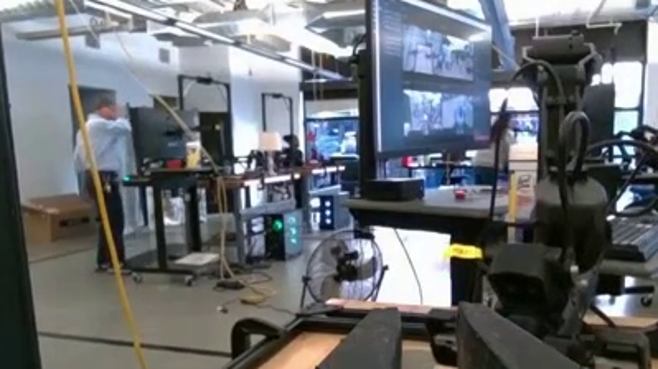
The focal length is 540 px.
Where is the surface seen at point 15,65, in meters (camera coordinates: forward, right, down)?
(4.961, -2.708, -1.028)

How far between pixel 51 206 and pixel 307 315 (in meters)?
5.01

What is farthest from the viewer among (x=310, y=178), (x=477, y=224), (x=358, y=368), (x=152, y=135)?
(x=310, y=178)

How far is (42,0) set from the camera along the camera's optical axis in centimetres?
478.0

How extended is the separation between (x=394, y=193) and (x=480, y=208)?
23.7 centimetres

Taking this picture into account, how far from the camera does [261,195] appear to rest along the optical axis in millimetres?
4964

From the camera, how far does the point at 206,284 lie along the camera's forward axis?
4.12 metres

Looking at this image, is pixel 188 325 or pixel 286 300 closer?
pixel 188 325

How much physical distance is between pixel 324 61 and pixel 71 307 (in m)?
3.03

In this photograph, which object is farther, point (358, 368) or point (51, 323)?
point (51, 323)

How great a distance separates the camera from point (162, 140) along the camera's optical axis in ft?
14.51

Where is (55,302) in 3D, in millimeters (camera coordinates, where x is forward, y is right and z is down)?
(3808, -1886, 823)

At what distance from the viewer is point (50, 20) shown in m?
5.15

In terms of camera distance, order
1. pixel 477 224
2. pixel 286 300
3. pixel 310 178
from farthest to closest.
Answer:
pixel 310 178 > pixel 286 300 > pixel 477 224

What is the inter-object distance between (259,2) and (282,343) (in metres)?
4.76

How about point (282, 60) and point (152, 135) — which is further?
point (282, 60)

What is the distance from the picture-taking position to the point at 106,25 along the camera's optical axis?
204.53 inches

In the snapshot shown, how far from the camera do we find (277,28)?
5.16 meters

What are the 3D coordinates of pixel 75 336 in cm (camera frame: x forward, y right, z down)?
(313.3, -145.1, 88.0)

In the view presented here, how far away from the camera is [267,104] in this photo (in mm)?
5282

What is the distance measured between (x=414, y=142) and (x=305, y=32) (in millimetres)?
3995

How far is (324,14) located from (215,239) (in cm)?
228.5

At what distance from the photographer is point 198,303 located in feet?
11.87
